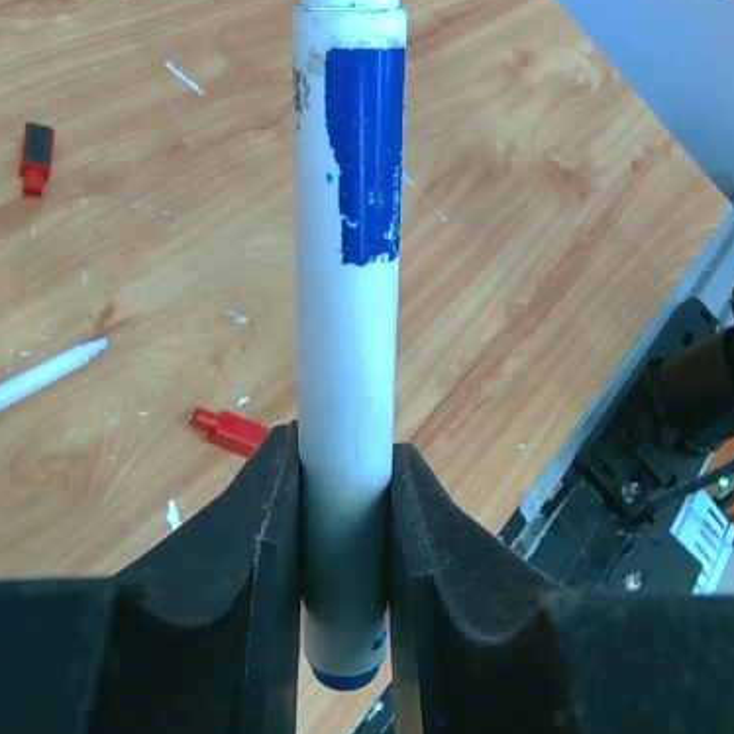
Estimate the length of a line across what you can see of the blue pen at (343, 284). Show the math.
Physical span ≈ 1.4 cm
Opposite edges: (297, 284), (399, 284)
Apparent span = 399 − 297 = 102 px
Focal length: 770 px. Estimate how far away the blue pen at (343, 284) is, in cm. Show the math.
Distance = focal length × physical span ÷ apparent span = 770 × 1.4 ÷ 102 = 10.6 cm
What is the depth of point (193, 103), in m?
0.413
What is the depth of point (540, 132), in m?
0.559
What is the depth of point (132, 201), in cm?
37.1
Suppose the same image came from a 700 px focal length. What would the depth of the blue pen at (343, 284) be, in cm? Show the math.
Distance = focal length × physical span ÷ apparent span = 700 × 1.4 ÷ 102 = 9.6 cm
